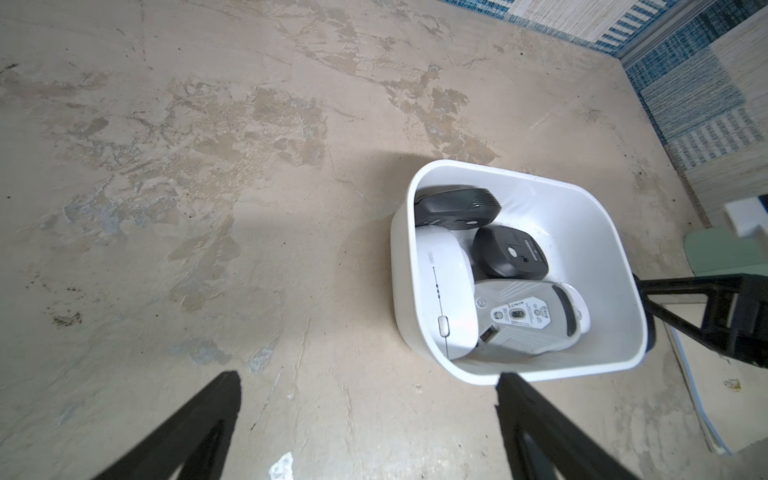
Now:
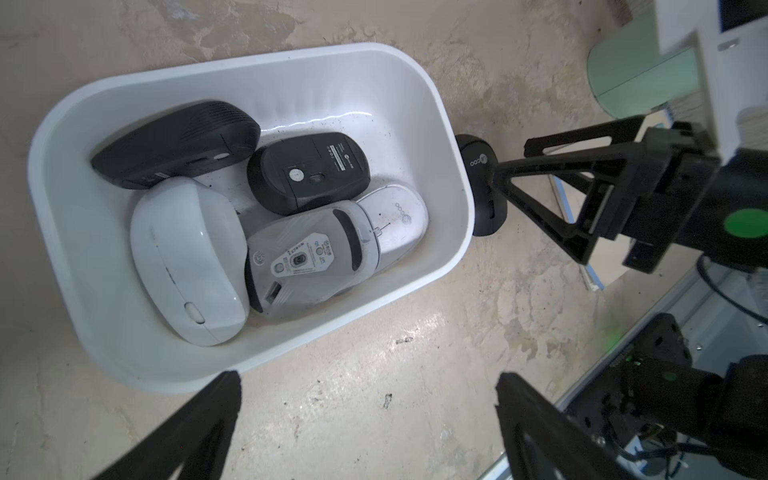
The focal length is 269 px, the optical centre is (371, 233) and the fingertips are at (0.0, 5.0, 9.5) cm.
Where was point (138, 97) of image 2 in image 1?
[447, 173]
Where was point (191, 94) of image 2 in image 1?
[464, 180]
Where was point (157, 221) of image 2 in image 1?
[434, 250]
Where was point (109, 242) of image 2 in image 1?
[406, 253]
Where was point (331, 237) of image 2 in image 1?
[549, 304]
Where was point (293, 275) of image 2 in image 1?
[510, 324]
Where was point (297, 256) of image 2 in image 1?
[516, 310]
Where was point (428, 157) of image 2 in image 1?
[594, 271]
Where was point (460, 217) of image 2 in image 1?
[631, 326]
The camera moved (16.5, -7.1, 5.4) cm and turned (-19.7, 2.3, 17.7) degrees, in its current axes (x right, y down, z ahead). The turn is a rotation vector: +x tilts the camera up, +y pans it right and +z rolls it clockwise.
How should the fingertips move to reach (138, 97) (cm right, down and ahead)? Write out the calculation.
Same point in image 1: (447, 173)
Lens distortion: small
Corrected for the turn = (447, 173) rotated by (19.7, -2.3, -17.7) degrees = (406, 42)
Parallax in x = 406 - 138 = 268 px
Pixels from centre = 406 - 371 = 35 px
Depth = (focal length · move right - pixels from centre · move ahead) / parallax = (269 · 16.5 - 35 · 5.4) / 268 = (4438.5 - 189) / 268 = 4249.5 / 268 = 15.9 cm
Right of the camera ≈ -13.8 cm
Down from the camera ≈ -7.5 cm
From the fingertips = (right, down, depth) - fingertips = (-13.8, -7.5, 15.9) - (0.0, 5.0, 9.5) = (-13.8, -12.5, 6.4) cm
Would the fingertips close on that exact spot? no
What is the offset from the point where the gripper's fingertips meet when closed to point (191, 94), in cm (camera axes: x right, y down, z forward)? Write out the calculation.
Same point in image 1: (464, 180)
Lens distortion: small
Corrected for the turn = (464, 180) rotated by (19.7, -2.3, -17.7) degrees = (427, 45)
Parallax in x = 427 - 191 = 236 px
Pixels from centre = 427 - 371 = 56 px
Depth = (focal length · move right - pixels from centre · move ahead) / parallax = (269 · 16.5 - 56 · 5.4) / 236 = (4438.5 - 302.4) / 236 = 4136.1 / 236 = 17.5 cm
Right of the camera ≈ -11.7 cm
Down from the camera ≈ -8.5 cm
From the fingertips = (right, down, depth) - fingertips = (-11.7, -8.5, 17.5) - (0.0, 5.0, 9.5) = (-11.7, -13.5, 8.0) cm
Would the fingertips close on that exact spot? no
